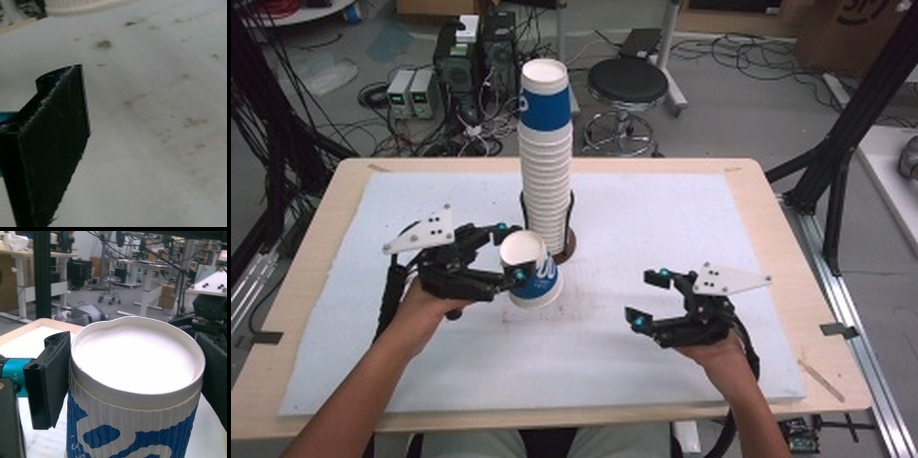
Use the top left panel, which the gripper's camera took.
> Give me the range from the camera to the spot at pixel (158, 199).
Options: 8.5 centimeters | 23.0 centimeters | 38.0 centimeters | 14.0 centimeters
23.0 centimeters
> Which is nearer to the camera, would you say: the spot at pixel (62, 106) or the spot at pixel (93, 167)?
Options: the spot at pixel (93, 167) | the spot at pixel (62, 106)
the spot at pixel (62, 106)
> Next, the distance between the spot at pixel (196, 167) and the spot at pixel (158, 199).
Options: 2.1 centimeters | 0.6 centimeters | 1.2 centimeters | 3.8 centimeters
3.8 centimeters
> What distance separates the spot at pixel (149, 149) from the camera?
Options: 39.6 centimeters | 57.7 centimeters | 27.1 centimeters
27.1 centimeters
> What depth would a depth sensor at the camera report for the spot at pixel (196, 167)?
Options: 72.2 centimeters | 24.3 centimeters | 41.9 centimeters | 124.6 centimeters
24.3 centimeters
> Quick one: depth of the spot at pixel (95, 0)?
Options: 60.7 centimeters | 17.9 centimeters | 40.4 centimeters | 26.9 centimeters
17.9 centimeters
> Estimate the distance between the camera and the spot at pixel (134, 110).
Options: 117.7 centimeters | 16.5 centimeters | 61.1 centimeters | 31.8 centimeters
31.8 centimeters
